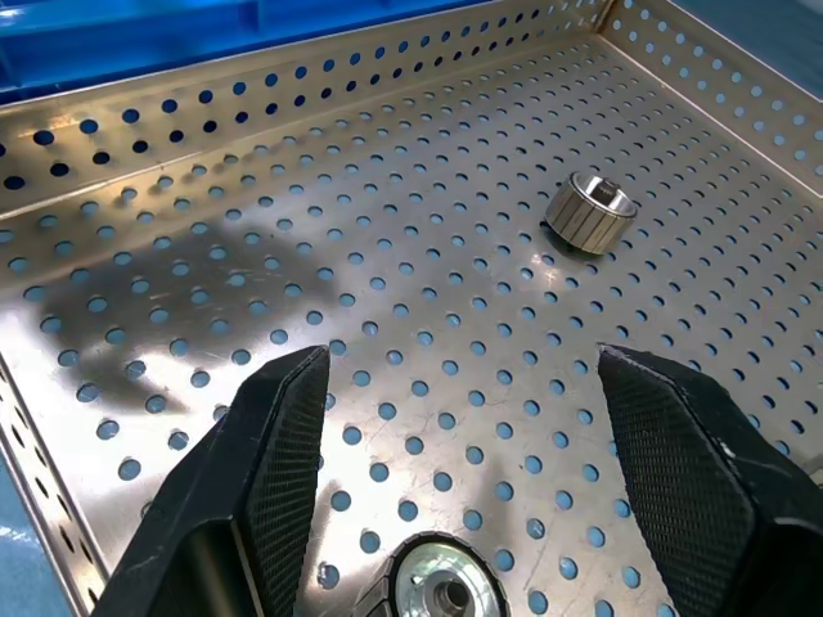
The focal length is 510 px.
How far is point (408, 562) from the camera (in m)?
0.135
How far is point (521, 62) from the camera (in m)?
0.322
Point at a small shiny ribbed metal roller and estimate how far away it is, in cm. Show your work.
Pixel: (589, 212)
Edge pixels: (565, 241), (614, 183)
Size in pixels = √((614 − 565)² + (241 − 183)²) = 76 px
Actual size ≈ 3.3 cm
Distance from the camera = focal length × actual size ÷ size in pixels = 510 × 3.3 ÷ 76 = 22.1 cm
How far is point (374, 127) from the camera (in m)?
0.254
